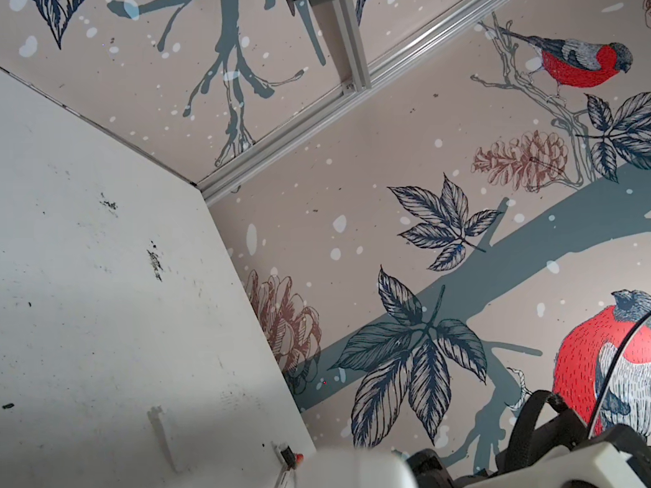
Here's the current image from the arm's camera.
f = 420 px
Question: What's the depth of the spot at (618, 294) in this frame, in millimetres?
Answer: 731 millimetres

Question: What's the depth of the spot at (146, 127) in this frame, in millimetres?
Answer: 756 millimetres

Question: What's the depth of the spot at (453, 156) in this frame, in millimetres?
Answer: 855 millimetres

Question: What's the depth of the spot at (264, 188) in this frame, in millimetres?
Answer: 958 millimetres

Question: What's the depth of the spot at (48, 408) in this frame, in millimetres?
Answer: 323 millimetres

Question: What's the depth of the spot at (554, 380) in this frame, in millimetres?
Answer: 735 millimetres

